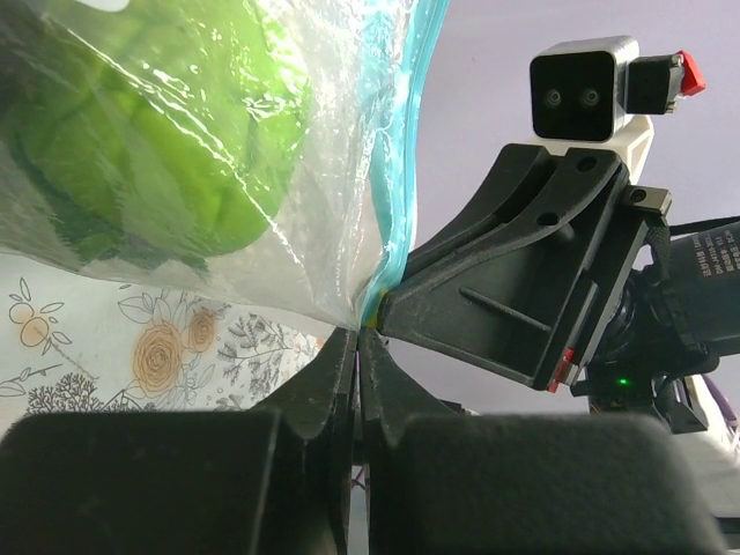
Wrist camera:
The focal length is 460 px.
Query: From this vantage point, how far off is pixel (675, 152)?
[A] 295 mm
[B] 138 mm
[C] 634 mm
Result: [C]
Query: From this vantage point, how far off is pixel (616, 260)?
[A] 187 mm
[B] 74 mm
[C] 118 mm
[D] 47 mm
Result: [A]
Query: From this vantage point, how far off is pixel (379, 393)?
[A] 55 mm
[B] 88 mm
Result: [B]
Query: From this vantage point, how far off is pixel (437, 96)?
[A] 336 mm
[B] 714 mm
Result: [B]
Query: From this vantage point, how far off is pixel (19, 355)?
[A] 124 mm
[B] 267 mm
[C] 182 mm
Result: [C]
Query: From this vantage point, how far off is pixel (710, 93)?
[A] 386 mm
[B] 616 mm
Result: [B]
